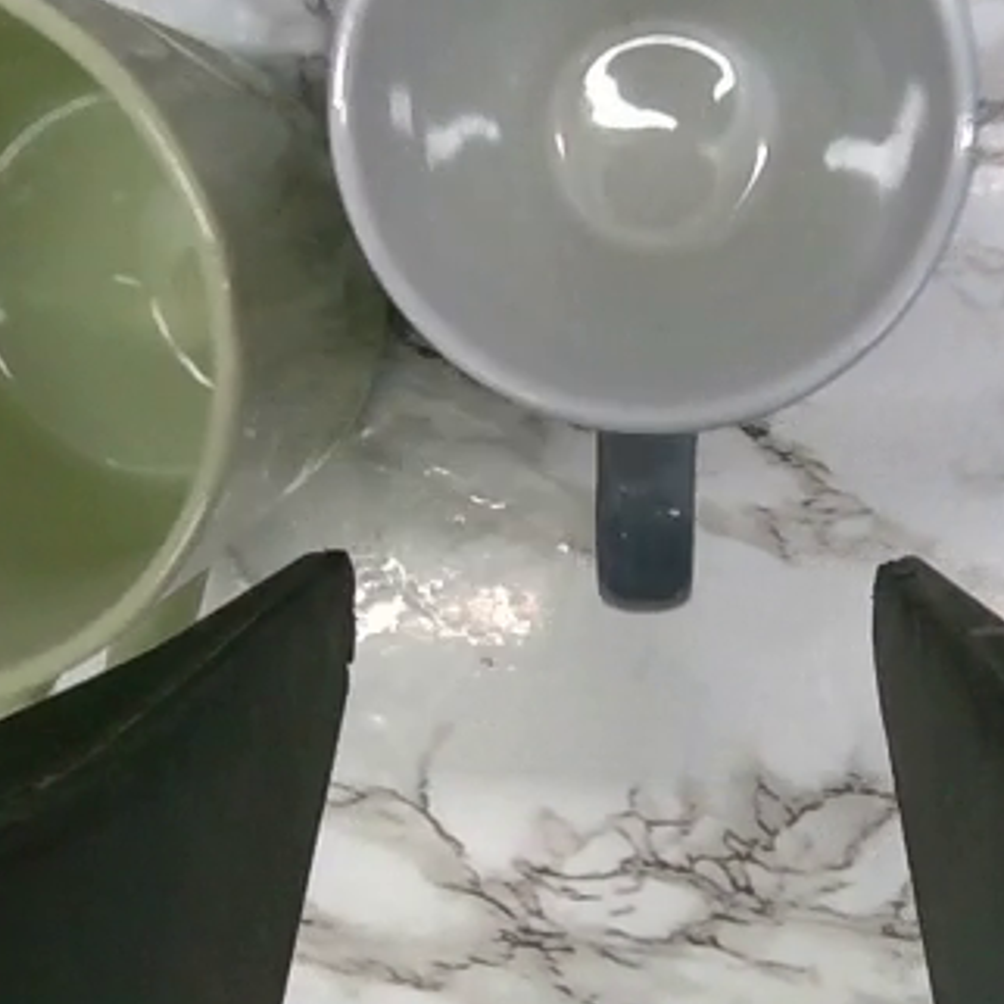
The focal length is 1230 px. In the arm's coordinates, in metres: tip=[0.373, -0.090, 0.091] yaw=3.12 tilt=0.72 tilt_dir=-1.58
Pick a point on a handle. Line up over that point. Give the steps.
Handle: at (643, 528)
Spot straight below the gripper: (615, 566)
Gap right in the image ≈ 0.004 m
Gap up in the image ≈ 0.005 m
Image right, in the arm's axes = (cos(yaw), sin(yaw)) = (cos(3.12), sin(3.12)) = (-1.000, 0.022)
Image up, in the arm's axes = (-sin(yaw), cos(yaw)) = (-0.022, -1.000)
Move = gap right · image right + gap up · image up = 0.004 · (-1.000, 0.022) + 0.005 · (-0.022, -1.000) = (-0.004, -0.005) m
Target = tip + move = (0.373, -0.090) + (-0.004, -0.005) = (0.369, -0.095) m
Distance to move = √((-0.004)² + (-0.005)²) = 0.006 m
Lined up before moving (within 0.02 m)? 0.006 < 0.02, so yes
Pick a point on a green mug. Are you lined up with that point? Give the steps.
Green mug: at (20, 310)
Spot straight below the gripper: (615, 566)
Gap right in the image ≈ -0.109 m
Gap up in the image ≈ 0.031 m
Image right, in the arm's axes = (cos(yaw), sin(yaw)) = (cos(3.12), sin(3.12)) = (-1.000, 0.022)
Image up, in the arm's axes = (-sin(yaw), cos(yaw)) = (-0.022, -1.000)
Move = gap right · image right + gap up · image up = -0.109 · (-1.000, 0.022) + 0.031 · (-0.022, -1.000) = (0.108, -0.033) m
Target = tip + move = (0.373, -0.090) + (0.108, -0.033) = (0.481, -0.123) m
Distance to move = √(0.108² + (-0.033)²) = 0.113 m
Lined up (within 0.02 m)? 0.113 ≥ 0.02, so no
